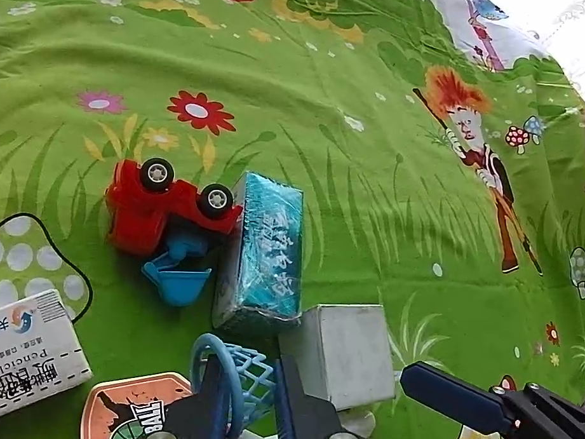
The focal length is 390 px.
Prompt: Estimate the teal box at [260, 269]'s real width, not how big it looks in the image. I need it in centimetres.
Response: 3.2 cm

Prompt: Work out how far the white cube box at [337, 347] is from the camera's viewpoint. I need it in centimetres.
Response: 15.0 cm

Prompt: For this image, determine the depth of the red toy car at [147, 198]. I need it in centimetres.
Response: 14.4 cm

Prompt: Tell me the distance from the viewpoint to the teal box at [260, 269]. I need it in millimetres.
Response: 158 mm

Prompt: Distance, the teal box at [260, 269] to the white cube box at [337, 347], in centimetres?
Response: 4.4 cm

